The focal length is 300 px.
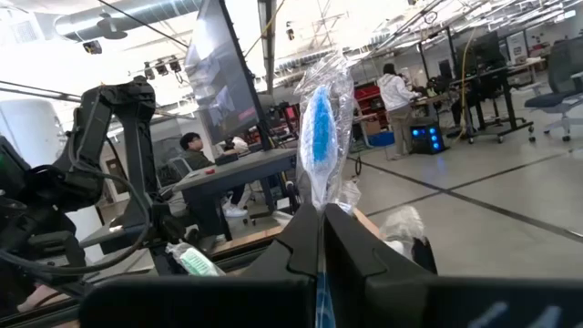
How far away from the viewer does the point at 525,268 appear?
1576mm

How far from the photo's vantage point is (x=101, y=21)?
115.45 inches

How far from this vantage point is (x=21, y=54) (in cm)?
302.1

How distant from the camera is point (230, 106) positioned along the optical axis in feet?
3.376

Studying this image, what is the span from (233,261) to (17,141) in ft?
12.373

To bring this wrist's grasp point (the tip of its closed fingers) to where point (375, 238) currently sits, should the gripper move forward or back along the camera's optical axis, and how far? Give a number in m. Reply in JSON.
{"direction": "back", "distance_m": 0.033}

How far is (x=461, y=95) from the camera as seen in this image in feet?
14.435

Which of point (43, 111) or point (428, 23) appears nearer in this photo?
point (43, 111)

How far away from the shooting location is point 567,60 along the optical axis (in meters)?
3.283

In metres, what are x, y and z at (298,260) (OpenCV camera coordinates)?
(0.001, 0.021, 0.064)

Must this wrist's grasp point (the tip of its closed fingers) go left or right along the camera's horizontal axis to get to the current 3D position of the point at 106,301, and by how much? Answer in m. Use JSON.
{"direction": "left", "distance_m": 0.033}

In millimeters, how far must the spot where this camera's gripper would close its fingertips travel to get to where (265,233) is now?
624

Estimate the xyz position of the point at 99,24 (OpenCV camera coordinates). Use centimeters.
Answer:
(-193.2, -141.5, 294.4)

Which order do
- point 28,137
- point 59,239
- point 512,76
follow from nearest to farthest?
point 59,239
point 28,137
point 512,76

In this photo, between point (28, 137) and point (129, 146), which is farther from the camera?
point (28, 137)

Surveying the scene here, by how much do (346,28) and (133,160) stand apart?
17.204ft

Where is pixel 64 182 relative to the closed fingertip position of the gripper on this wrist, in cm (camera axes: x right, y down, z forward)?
(-31.3, 0.5, 28.0)

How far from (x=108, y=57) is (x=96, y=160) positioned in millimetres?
4341

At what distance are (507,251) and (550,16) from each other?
4.262 m

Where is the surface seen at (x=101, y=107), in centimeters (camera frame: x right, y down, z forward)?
(-32.1, -9.6, 49.6)

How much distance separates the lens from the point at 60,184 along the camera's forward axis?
387 millimetres

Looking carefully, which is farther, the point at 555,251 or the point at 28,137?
the point at 28,137

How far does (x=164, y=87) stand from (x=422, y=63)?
14.024 ft

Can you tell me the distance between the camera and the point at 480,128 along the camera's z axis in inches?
176.99

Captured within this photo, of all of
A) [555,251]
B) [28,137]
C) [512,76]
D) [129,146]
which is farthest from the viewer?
[512,76]

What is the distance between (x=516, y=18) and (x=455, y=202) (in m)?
3.536

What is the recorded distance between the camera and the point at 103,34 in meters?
3.045
